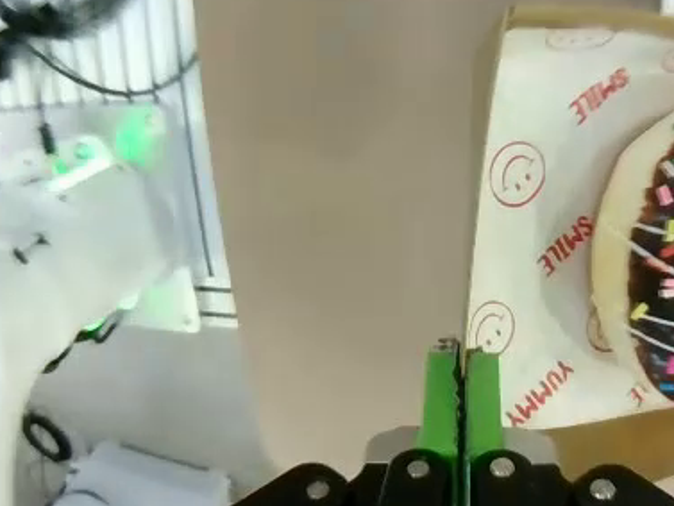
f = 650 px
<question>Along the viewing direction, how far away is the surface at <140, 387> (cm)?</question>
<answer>187.9 cm</answer>
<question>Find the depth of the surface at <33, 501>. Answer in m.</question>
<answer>2.352 m</answer>
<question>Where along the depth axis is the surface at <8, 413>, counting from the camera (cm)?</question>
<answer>41.4 cm</answer>
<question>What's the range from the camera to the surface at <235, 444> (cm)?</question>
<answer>188.1 cm</answer>
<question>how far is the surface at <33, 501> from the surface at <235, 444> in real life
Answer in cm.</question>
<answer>116.0 cm</answer>
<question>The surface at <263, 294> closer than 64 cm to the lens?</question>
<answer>yes</answer>
